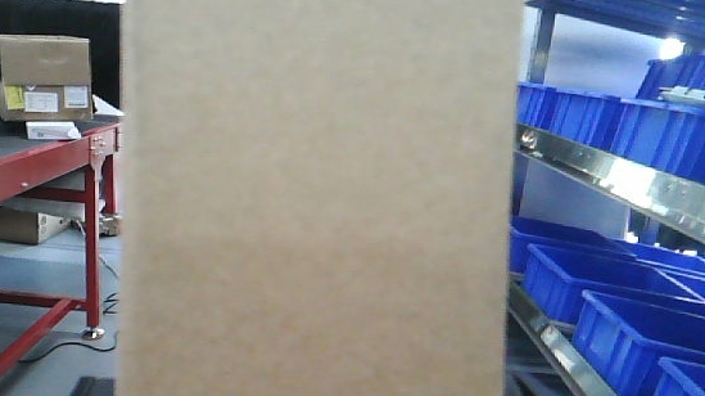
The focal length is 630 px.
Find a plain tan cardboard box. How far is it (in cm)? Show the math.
Pixel: (320, 251)
Edges: (123, 259), (505, 267)
Apparent size = √((505 − 123)² + (267 − 259)²) = 382 px
True size ≈ 4.8 cm
Distance = focal length × true size ÷ apparent size = 630 × 4.8 ÷ 382 = 7.9 cm
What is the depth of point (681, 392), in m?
1.043
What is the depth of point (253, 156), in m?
0.080
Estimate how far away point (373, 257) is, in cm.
7.9
